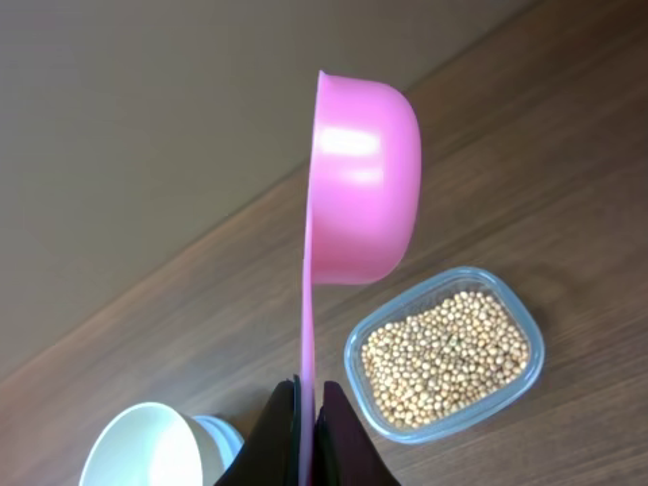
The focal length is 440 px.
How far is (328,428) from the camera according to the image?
71 mm

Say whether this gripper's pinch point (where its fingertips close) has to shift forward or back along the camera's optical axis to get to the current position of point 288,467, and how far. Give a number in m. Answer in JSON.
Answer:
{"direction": "back", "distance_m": 0.033}

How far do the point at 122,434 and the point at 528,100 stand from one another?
59.8 cm

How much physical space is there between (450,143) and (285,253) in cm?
25.2

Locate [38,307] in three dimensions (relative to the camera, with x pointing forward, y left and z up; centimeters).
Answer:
(66.9, 44.9, -10.1)

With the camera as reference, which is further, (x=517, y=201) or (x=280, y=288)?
(x=280, y=288)

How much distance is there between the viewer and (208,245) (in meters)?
0.668

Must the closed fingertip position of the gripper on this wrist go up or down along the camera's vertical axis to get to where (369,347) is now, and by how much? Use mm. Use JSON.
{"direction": "down", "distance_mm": 64}

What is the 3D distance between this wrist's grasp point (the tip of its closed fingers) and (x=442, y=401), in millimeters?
307

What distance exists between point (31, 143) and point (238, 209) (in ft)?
0.922

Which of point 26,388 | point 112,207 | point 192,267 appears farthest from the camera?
point 26,388

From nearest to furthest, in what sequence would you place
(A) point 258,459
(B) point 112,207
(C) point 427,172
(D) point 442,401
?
1. (A) point 258,459
2. (D) point 442,401
3. (C) point 427,172
4. (B) point 112,207

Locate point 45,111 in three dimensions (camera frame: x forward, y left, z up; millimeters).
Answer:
(452, 296, 140)

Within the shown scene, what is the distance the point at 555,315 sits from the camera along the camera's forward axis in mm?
411

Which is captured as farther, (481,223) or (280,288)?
(280,288)

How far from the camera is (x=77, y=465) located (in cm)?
60.5

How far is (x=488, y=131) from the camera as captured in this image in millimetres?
525

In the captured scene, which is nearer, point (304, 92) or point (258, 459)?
point (258, 459)

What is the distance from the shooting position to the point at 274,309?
559 mm

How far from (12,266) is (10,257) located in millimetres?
20

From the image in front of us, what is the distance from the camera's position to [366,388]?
396mm

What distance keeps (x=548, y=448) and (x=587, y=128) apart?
0.323m

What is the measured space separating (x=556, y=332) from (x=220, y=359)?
0.390 metres

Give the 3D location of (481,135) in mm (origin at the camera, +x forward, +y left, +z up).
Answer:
(527, -188, 128)

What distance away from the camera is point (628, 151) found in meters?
0.441

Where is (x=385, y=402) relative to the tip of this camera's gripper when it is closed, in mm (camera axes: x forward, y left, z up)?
(293, -57, -107)

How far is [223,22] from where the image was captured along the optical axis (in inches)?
17.85
